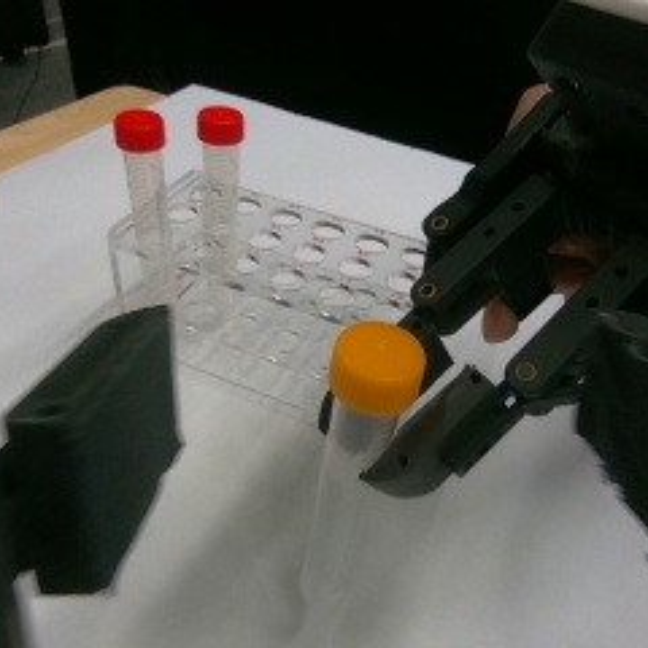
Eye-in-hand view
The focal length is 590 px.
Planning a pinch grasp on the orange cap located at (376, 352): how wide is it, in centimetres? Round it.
2 cm.
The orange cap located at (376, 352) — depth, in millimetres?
130 mm.
